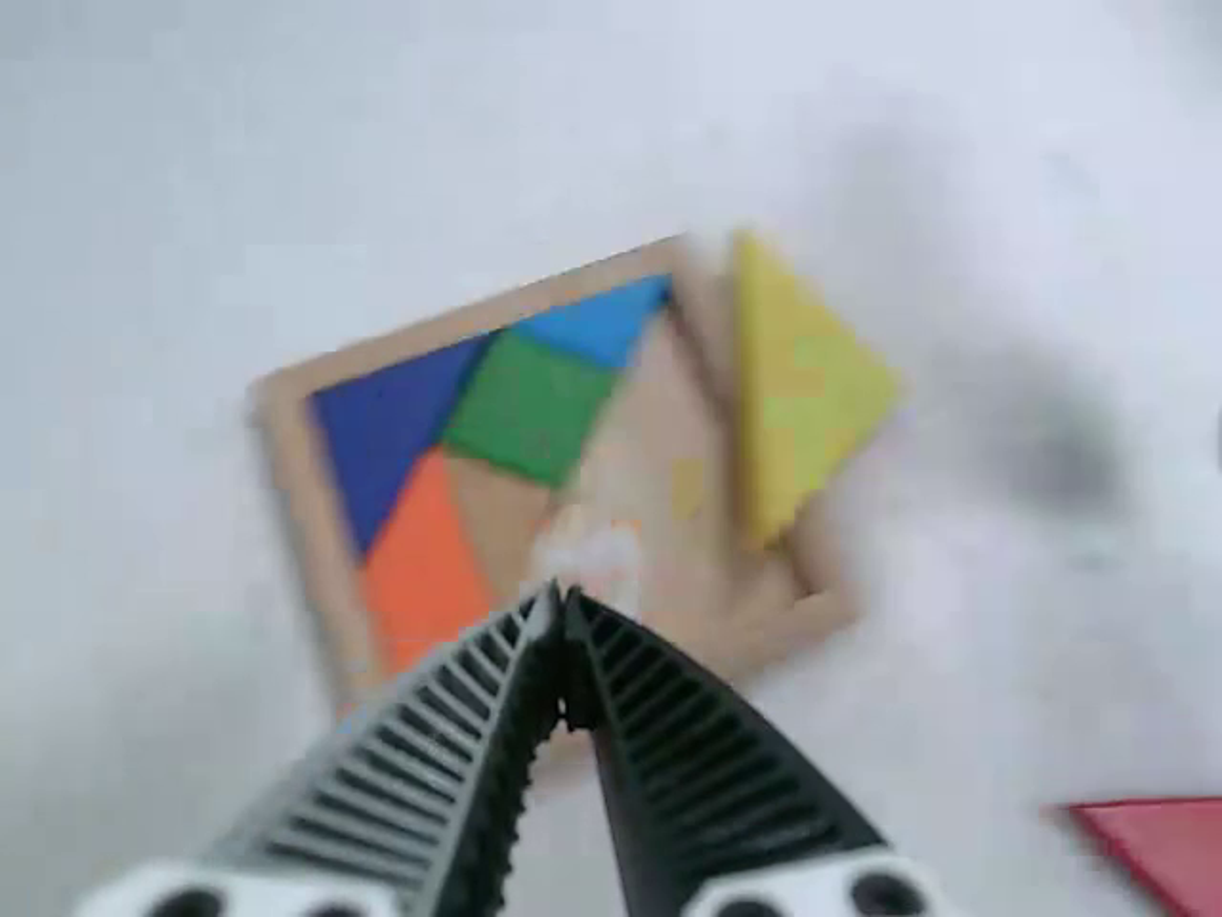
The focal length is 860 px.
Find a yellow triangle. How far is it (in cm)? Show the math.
Location: (802, 383)
Edges: (739, 388), (897, 383)
Apparent size = sqrt((897 - 739)^2 + (388 - 383)^2) = 158 px
True size ≈ 4.6 cm
Distance from the camera = focal length * true size / apparent size = 860 * 4.6 / 158 = 25.0 cm
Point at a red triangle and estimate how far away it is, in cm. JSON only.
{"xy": [1165, 849], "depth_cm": 21.0}
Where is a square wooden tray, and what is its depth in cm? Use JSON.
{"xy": [289, 480], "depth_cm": 21.8}
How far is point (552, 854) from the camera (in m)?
0.198
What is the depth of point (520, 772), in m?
0.102
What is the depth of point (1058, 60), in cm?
29.3
